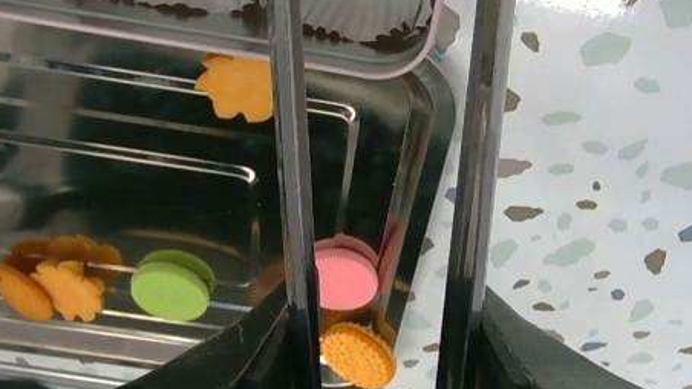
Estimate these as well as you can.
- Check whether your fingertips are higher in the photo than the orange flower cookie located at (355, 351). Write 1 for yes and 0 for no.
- 1.
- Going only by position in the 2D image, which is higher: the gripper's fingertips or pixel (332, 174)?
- Pixel (332, 174) is higher in the 2D image.
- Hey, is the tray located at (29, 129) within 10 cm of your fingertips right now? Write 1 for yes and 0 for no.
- 0
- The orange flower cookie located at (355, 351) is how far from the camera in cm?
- That's 35.5 cm.
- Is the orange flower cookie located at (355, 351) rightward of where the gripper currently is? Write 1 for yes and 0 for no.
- 0
